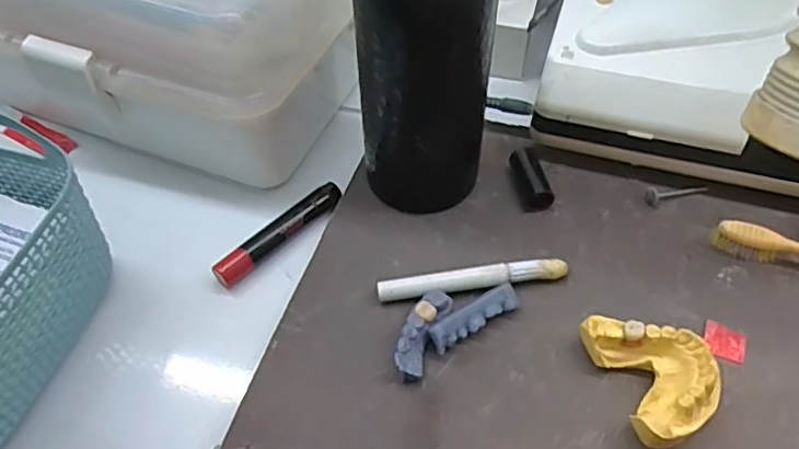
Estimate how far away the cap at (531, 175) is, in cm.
40.2
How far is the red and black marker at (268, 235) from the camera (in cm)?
37.8
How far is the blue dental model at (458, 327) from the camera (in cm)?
33.9
